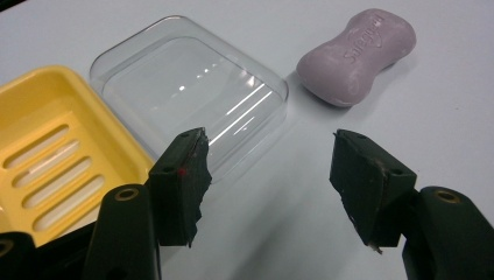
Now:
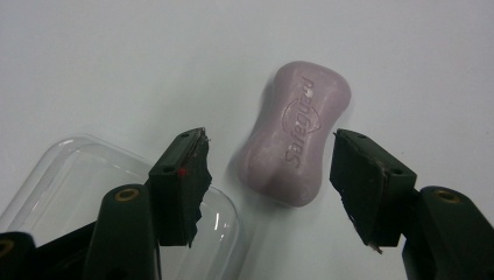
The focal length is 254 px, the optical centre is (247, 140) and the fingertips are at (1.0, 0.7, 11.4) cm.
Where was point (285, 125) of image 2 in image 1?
[350, 38]
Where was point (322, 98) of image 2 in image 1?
[388, 29]
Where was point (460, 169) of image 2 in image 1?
out of view
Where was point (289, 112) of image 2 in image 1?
[356, 31]
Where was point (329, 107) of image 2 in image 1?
[393, 39]
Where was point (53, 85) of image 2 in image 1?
out of view
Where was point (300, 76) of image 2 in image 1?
[373, 13]
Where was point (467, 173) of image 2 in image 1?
out of view
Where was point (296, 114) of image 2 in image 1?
[362, 33]
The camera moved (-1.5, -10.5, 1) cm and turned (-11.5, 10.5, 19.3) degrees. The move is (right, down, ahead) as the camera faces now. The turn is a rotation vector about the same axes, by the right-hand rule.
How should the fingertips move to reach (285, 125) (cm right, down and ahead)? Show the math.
In image 1: (350, 38)
Lens distortion: small
Corrected for the turn = (350, 38) rotated by (11.5, -10.5, -19.3) degrees = (258, -44)
Parallax in y = -44 - 125 = -169 px
Pixels from centre = -44 - 140 = -184 px
Depth = (focal length * move down - pixels from centre * move ahead) / parallax = (254 * (-10.5) - (-184) * 1) / (-169) = (-2667 - (-184)) / (-169) = -2483 / (-169) = 14.7 cm
Right of the camera = (x - centre x) * depth / focal length = (285 - 247) * 14.7 / 254 = 2.2 cm
Down from the camera = (y - centre y) * depth / focal length = (125 - 140) * 14.7 / 254 = -0.9 cm
Offset = (right, down, depth) - fingertips = (2.2, -0.9, 14.7) - (1.0, 0.7, 11.4) = (1.2, -1.6, 3.3) cm
Between the fingers? no
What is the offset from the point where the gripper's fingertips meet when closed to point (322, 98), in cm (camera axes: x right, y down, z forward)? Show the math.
In image 1: (388, 29)
Lens distortion: small
Corrected for the turn = (388, 29) rotated by (11.5, -10.5, -19.3) degrees = (292, -64)
Parallax in y = -64 - 98 = -162 px
Pixels from centre = -64 - 140 = -204 px
Depth = (focal length * move down - pixels from centre * move ahead) / parallax = (254 * (-10.5) - (-204) * 1) / (-162) = (-2667 - (-204)) / (-162) = -2463 / (-162) = 15.2 cm
Right of the camera = (x - centre x) * depth / focal length = (322 - 247) * 15.2 / 254 = 4.5 cm
Down from the camera = (y - centre y) * depth / focal length = (98 - 140) * 15.2 / 254 = -2.5 cm
Offset = (right, down, depth) - fingertips = (4.5, -2.5, 15.2) - (1.0, 0.7, 11.4) = (3.5, -3.2, 3.8) cm
Between the fingers? no
